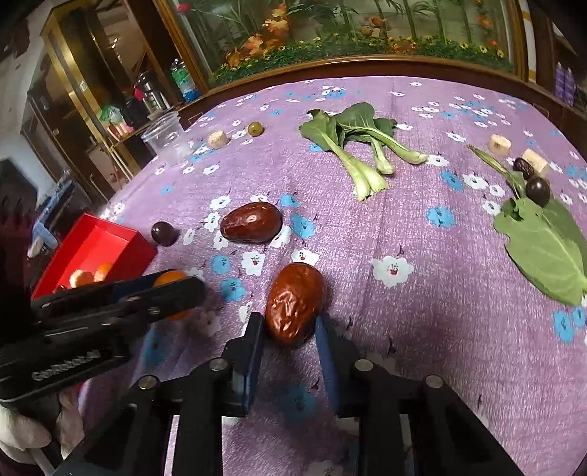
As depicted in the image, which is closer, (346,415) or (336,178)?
(346,415)

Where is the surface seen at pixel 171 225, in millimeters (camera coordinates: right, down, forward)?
(-125, -14, 220)

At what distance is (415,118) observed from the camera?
0.872ft

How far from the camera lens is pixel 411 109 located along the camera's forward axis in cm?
28.8

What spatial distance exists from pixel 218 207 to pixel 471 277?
0.231 m

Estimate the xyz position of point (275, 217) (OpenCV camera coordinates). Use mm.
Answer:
(-13, -15, 172)

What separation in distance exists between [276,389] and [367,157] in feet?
0.700

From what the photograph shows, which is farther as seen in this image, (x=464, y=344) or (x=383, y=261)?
(x=383, y=261)

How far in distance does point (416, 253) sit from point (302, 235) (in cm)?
8.1

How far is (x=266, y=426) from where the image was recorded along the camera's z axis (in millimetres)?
94

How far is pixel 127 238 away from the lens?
239 millimetres

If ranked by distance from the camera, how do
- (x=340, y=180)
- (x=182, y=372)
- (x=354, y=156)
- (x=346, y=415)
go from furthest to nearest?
(x=354, y=156) → (x=340, y=180) → (x=182, y=372) → (x=346, y=415)

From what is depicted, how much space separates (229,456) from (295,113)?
43.5cm

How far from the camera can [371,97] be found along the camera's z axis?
13.46 inches

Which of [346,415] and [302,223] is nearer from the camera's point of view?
[346,415]

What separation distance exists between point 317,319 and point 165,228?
18.0 cm

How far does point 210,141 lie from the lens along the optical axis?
34.2 centimetres

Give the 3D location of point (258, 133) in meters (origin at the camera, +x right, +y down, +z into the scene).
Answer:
(-0.052, -0.160, 0.334)

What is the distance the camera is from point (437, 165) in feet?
0.604

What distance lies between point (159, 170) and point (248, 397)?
0.438m

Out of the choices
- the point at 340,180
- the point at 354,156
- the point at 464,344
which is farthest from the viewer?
the point at 354,156

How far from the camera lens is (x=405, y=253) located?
0.141 meters

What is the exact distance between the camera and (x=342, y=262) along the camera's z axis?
147 millimetres
